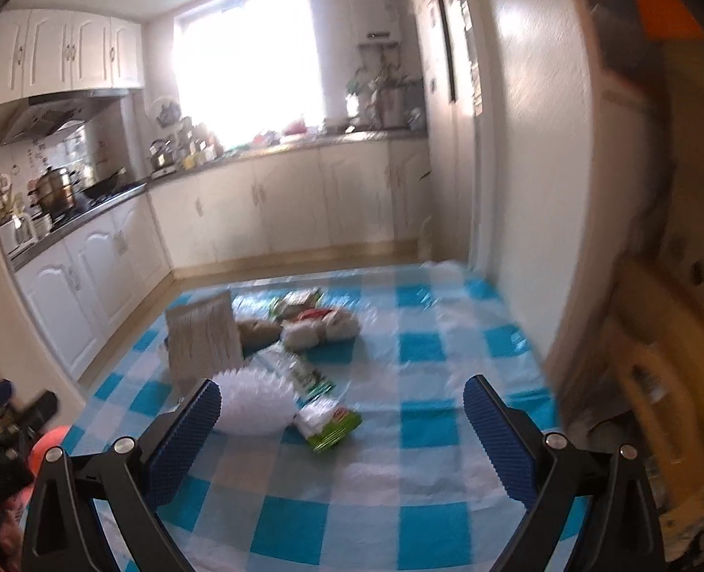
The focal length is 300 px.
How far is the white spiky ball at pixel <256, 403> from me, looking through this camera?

229 millimeters

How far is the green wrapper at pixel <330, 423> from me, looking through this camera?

245 millimeters

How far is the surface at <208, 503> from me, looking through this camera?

184 millimeters

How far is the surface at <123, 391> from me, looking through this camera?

304 millimeters

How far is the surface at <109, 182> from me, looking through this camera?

1403 millimeters

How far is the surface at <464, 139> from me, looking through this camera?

796 millimeters

